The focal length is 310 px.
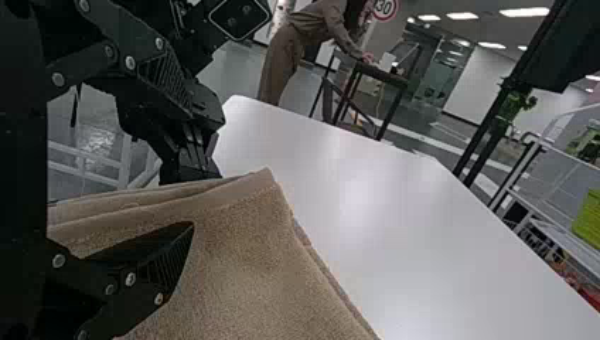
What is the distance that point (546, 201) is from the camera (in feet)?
5.373

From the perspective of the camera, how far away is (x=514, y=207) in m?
2.359

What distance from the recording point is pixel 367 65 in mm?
1710

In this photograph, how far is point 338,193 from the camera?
45.4 centimetres

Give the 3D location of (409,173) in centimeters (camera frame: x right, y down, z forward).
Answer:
(22.7, 1.0, 66.4)

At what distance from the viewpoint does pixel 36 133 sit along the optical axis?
0.099 metres

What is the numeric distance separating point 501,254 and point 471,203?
0.623 ft

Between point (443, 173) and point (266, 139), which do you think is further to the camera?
point (443, 173)

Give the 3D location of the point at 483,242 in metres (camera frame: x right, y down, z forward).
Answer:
(0.277, 0.115, 0.473)

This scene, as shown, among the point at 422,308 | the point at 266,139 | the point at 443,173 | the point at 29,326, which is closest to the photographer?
the point at 29,326

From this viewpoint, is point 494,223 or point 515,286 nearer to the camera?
point 515,286

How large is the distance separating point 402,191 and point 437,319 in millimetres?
286

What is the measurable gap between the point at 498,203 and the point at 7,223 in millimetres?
1995

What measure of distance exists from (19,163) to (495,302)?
0.420 meters

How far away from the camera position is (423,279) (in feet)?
1.094

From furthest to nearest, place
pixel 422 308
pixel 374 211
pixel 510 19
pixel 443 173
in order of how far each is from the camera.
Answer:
pixel 510 19 → pixel 443 173 → pixel 374 211 → pixel 422 308

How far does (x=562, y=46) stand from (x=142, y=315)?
7.137 feet

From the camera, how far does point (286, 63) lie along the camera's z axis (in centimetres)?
197.0

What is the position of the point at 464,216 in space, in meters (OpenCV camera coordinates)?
(0.288, 0.085, 0.550)

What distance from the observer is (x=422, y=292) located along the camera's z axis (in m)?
0.314

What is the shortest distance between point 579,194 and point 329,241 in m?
1.779

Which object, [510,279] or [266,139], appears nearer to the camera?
[510,279]

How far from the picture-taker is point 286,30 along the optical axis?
75.06 inches
